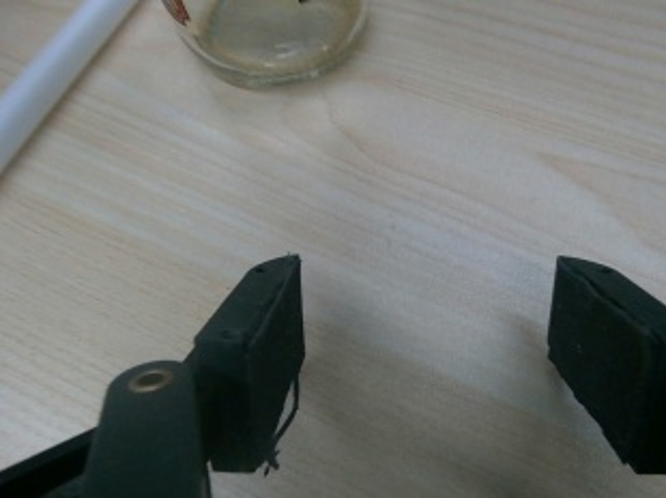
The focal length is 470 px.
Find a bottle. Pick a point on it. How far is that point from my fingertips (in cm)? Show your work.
Where the fingertips would meet: pixel (422, 292), depth ≈ 11.2 cm
Bottle: pixel (267, 41), depth ≈ 14.9 cm
Ahead = object depth − fingertip depth = 14.9 − 11.2 = 3.7 cm
Right of the fingertips ≈ -4.7 cm
Down from the fingertips ≈ -7.8 cm
Straight-line distance = √(ahead² + right² + down²) = √(3.7² + (-4.7)² + (-7.8)²) = 9.8 cm
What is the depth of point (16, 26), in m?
0.16
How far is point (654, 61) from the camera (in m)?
0.15
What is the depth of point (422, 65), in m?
0.15
